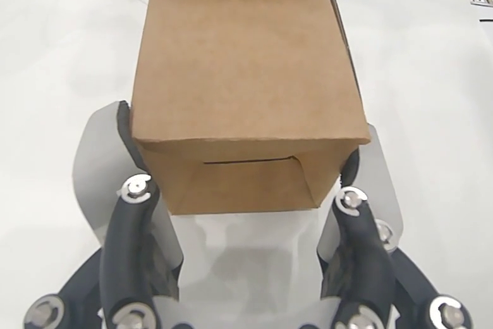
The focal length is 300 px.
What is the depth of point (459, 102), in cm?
22.2
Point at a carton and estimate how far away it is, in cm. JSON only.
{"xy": [246, 74], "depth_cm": 10.8}
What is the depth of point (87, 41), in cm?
22.3
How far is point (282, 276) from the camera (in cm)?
15.0
